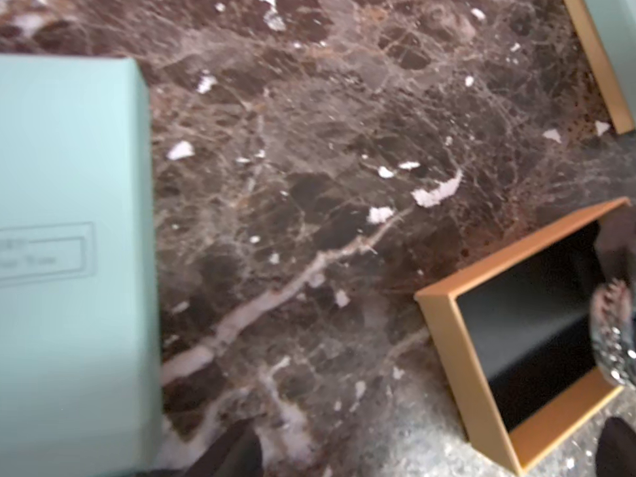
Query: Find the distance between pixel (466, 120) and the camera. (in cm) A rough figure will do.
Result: 15 centimetres
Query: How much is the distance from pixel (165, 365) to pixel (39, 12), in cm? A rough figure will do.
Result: 9 centimetres
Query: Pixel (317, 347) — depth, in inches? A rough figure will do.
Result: 5 inches
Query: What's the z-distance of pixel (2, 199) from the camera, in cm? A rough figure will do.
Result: 10 centimetres
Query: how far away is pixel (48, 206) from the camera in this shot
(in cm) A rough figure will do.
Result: 10 centimetres
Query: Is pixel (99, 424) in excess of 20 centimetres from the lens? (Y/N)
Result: N
